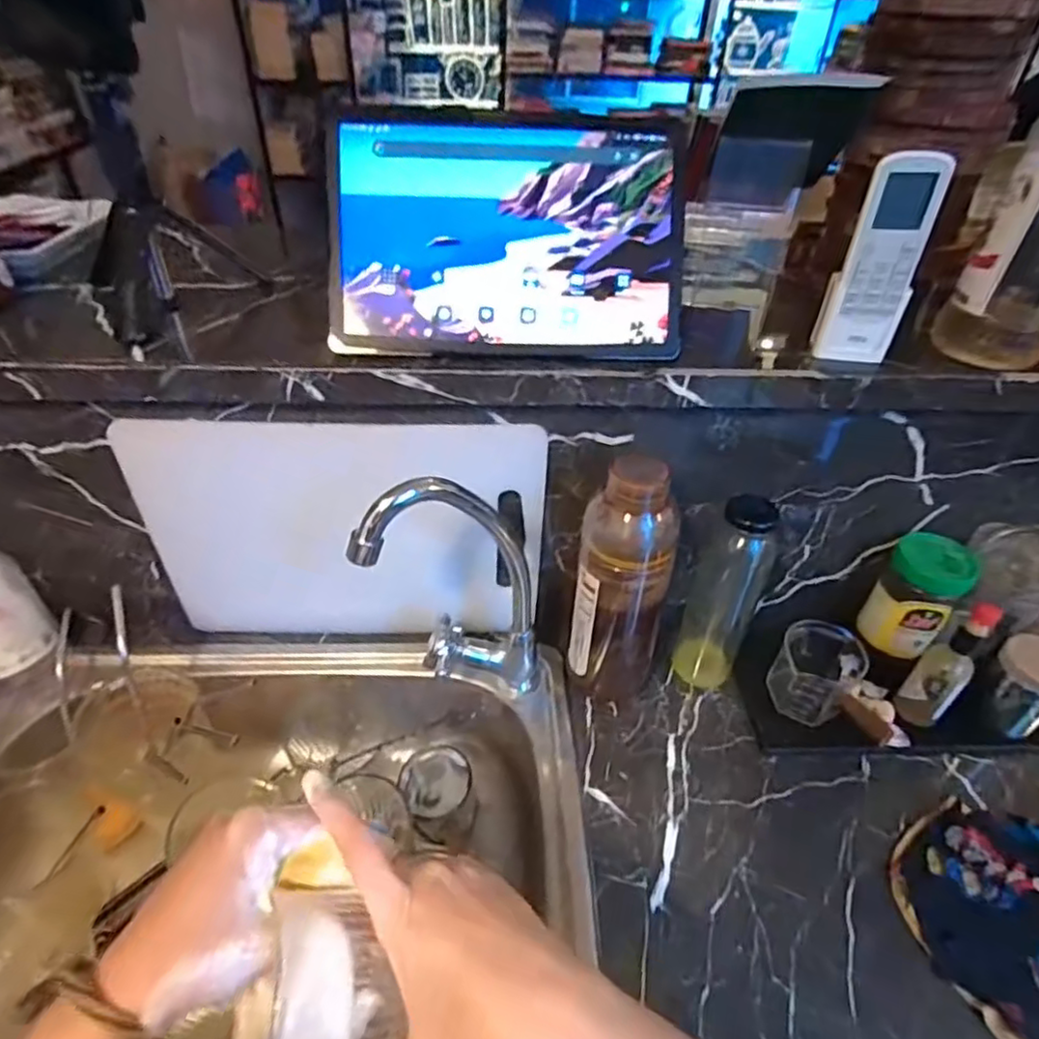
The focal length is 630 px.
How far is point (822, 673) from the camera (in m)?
0.543
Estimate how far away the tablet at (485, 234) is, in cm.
45.6
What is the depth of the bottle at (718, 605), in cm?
56.3
